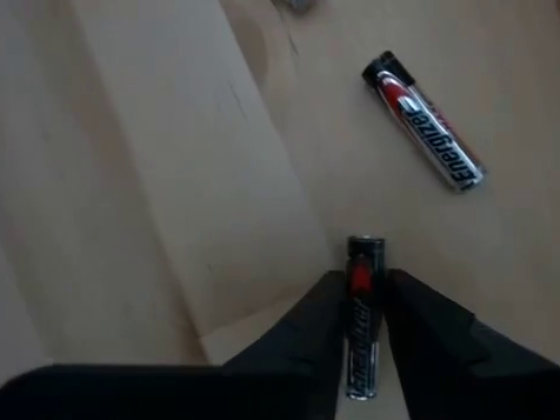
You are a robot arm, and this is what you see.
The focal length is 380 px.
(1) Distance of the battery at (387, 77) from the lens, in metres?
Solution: 0.094
